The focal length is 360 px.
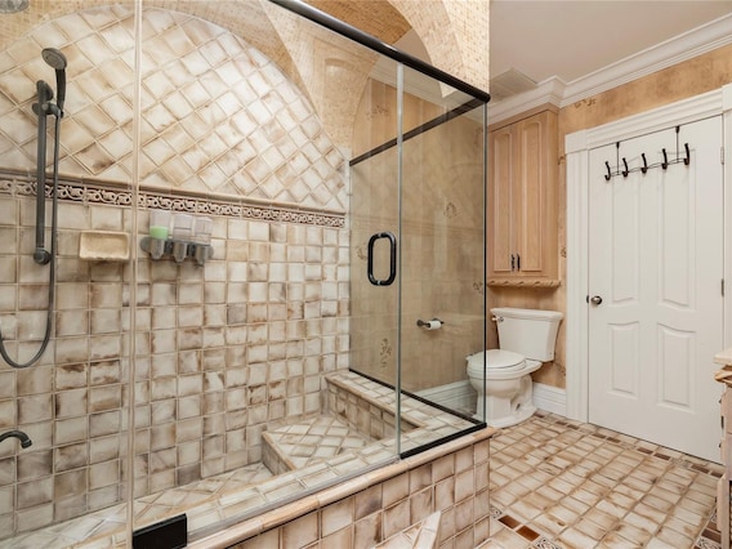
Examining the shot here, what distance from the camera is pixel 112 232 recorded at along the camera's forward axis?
1.46 m

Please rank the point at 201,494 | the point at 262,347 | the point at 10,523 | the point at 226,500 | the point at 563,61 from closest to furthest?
the point at 226,500
the point at 10,523
the point at 201,494
the point at 262,347
the point at 563,61

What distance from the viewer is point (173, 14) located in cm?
165

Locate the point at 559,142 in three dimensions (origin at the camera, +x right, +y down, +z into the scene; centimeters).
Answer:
(148, -101, 270)

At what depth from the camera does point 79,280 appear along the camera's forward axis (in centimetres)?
142

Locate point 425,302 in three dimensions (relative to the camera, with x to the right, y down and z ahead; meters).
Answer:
(0.29, 0.13, 1.71)

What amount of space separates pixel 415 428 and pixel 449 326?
0.54m

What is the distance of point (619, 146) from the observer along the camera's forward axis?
239 cm

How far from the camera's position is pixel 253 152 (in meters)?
1.88

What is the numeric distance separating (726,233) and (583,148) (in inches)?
39.6

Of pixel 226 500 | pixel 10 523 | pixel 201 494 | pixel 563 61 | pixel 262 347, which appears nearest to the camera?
pixel 226 500

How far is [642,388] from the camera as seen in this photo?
2262 millimetres

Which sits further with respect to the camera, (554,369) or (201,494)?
(554,369)

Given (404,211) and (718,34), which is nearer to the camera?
(404,211)

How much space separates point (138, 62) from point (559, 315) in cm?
277

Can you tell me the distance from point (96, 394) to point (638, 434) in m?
3.00

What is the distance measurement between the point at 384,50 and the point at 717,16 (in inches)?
79.8

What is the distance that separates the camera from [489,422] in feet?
7.98

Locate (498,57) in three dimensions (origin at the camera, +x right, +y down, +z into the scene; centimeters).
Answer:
(86, -142, 232)

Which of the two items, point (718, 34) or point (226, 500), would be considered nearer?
point (226, 500)

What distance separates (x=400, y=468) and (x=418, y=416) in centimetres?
32

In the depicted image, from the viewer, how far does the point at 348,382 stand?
2.05 metres

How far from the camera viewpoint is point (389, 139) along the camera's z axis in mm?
1754
